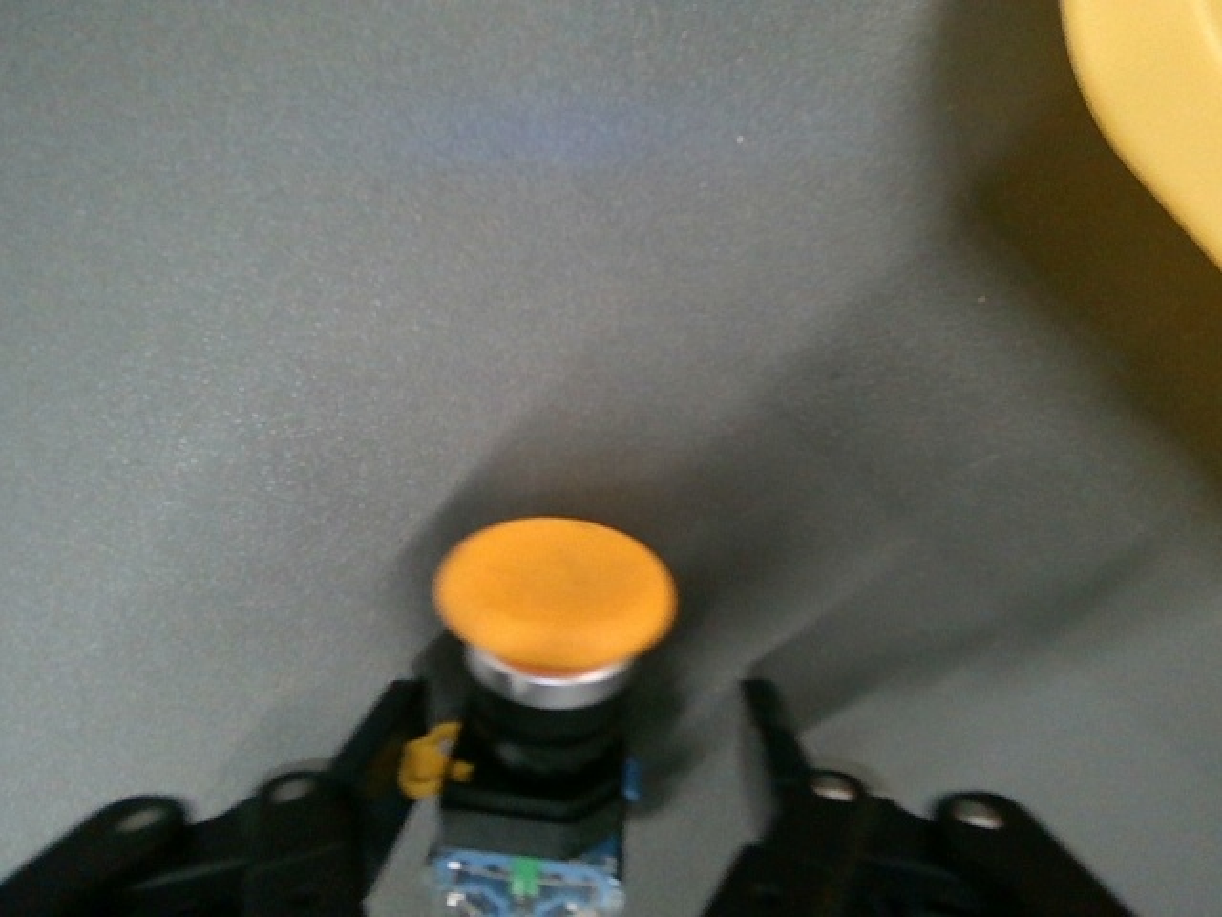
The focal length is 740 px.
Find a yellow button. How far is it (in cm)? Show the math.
Location: (558, 597)
Opposite edges: (434, 596), (676, 596)
Apparent size = 676 - 434 = 242 px
Physical size ~ 3.9 cm
Depth = focal length * physical size / apparent size = 740 * 3.9 / 242 = 11.9 cm
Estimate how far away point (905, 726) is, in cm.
15.6
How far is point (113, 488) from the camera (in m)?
0.140
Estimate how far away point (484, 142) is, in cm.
11.9
